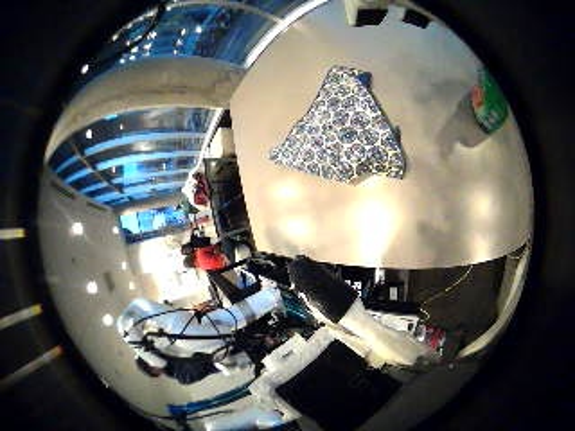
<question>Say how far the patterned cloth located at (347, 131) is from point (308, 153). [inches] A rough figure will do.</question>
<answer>That's roughly 5 in.</answer>
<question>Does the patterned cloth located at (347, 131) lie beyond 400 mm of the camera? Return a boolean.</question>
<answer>false</answer>
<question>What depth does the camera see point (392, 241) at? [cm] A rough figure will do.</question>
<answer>The camera is 25 cm from point (392, 241).</answer>
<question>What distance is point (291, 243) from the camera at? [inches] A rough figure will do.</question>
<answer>It's 19 in away.</answer>
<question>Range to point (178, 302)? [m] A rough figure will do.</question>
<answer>I'd say 3.91 m.</answer>
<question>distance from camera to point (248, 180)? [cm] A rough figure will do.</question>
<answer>Looks like 64 cm.</answer>
